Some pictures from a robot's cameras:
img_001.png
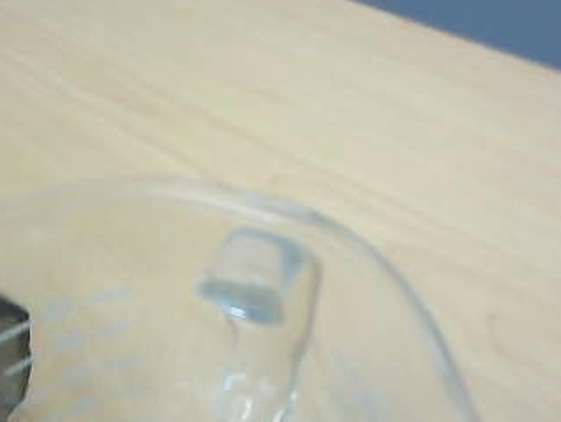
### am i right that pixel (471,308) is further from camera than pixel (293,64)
No.

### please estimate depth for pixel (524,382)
Approximately 0.272 meters.

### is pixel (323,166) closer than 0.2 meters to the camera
No.

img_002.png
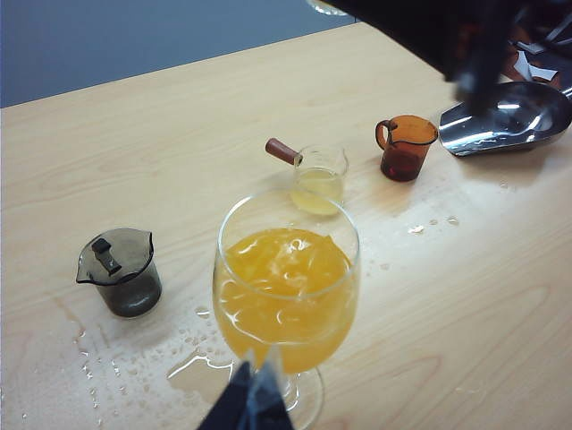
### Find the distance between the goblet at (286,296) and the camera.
Approximately 0.192 meters.

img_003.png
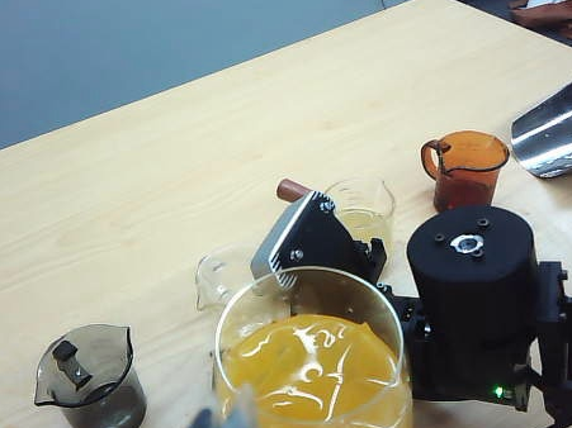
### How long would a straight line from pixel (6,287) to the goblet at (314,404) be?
Approximately 0.377 meters.

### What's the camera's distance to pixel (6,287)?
Approximately 0.495 meters.

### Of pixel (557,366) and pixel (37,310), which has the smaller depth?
Pixel (557,366).

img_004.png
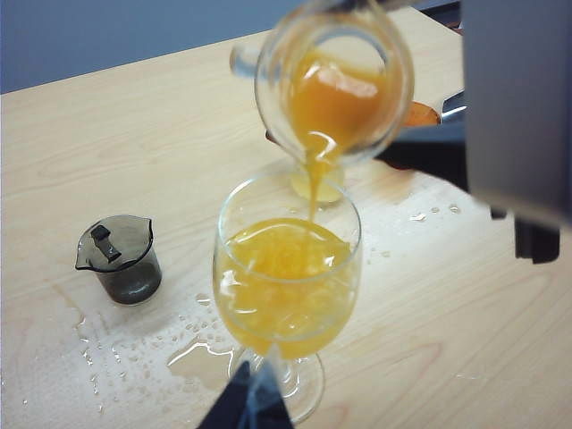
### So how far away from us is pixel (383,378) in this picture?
Approximately 0.336 meters.

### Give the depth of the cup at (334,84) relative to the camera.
Approximately 0.163 meters.

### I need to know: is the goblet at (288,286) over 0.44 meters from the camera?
No.

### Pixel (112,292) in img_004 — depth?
Approximately 0.356 meters.

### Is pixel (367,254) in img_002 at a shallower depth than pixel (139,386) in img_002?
No.

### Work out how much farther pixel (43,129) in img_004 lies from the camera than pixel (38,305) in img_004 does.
Approximately 0.159 meters.

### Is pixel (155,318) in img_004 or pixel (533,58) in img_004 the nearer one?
Pixel (533,58) in img_004.

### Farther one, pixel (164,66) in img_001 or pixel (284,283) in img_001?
Pixel (164,66) in img_001.

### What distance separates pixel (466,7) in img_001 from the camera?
Approximately 1.630 meters.

